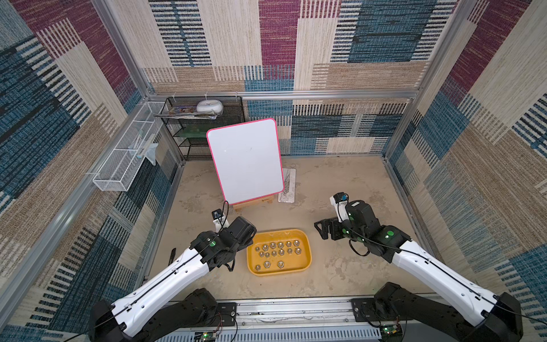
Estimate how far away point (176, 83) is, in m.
0.920
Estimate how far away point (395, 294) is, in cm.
64.8
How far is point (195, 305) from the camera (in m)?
0.616
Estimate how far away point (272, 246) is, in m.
0.898
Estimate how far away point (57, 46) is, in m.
0.567
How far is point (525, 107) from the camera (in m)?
0.568
